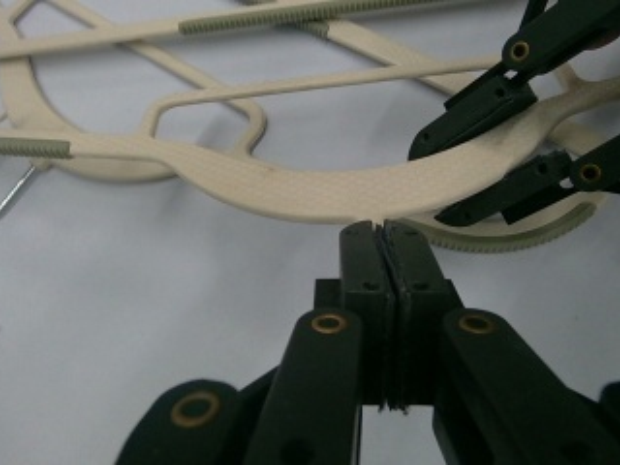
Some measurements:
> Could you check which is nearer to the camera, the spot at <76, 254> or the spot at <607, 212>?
When the spot at <76, 254> and the spot at <607, 212> are compared by distance to the camera, the closer is the spot at <607, 212>.
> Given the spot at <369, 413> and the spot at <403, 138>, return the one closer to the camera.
From the camera's viewpoint, the closer of the spot at <369, 413> and the spot at <403, 138> is the spot at <369, 413>.
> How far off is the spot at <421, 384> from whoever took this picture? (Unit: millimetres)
From the viewpoint of this photo, the spot at <421, 384> is 77 millimetres away.
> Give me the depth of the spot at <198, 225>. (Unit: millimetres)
The distance between the lens and the spot at <198, 225> is 174 millimetres.
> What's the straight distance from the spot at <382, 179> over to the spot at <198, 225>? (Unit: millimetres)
The spot at <198, 225> lies at a distance from the spot at <382, 179> of about 95 millimetres.
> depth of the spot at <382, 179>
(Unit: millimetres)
Measured from the camera, the spot at <382, 179> is 104 millimetres away.
